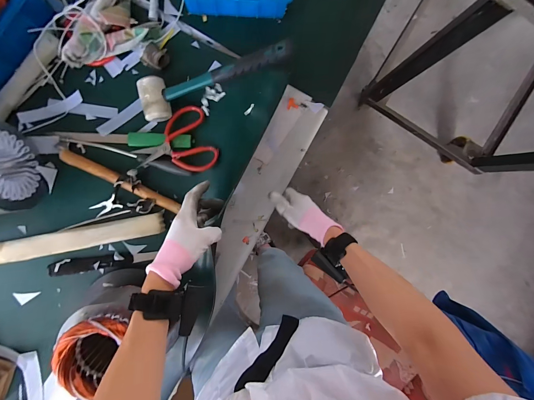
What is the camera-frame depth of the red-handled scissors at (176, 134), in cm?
49.5
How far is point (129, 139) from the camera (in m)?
0.489
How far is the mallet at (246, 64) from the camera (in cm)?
44.1
